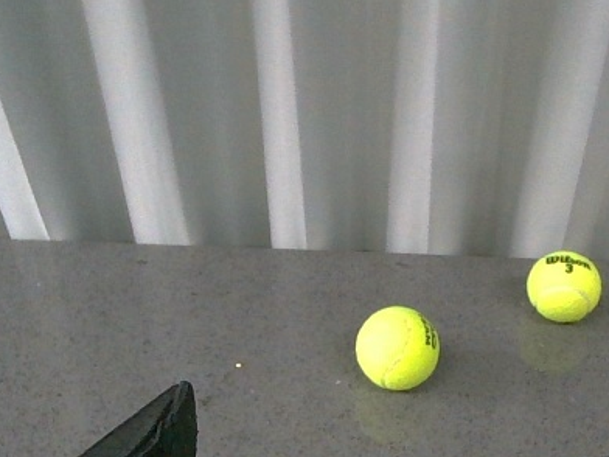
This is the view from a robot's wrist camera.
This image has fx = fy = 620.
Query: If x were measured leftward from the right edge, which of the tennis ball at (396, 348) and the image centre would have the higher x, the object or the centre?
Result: the centre
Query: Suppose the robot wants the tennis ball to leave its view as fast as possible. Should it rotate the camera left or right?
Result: left
